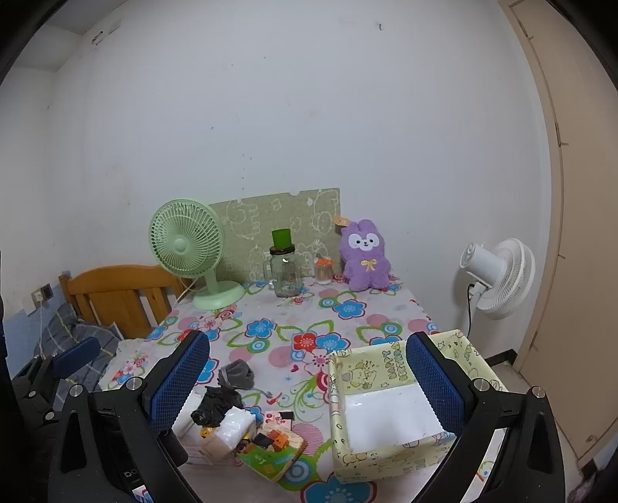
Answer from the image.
How far away does the point at column 238, row 215 sit from the point where this was shot in mm? Spell it out.
seven hundred fifty-four millimetres
Can you tell if the point at column 270, row 98 is closer to the camera than the point at column 374, row 412?
no
Checking: how far is the point at column 241, row 422 from my camera right now in mm? Spell it out.
two hundred fifty-four millimetres
How far from the point at column 229, row 244 is the point at column 238, row 215 in mm? Spell it out.
one hundred six millimetres
How far back from the lens is the point at column 229, row 244 in mm? Spell it out.
seven hundred eighty-six millimetres
Compute the depth of the point at column 467, row 256 in camera coordinates. [mm] Spell it out.
six hundred sixty-six millimetres
How long would a straight line from the point at column 198, row 97 to the point at column 467, row 256 be in mm? Spell it out.
one thousand sixty millimetres
Depth of the point at column 198, row 97 from the viewer in mm? Spell it out.
six hundred five millimetres
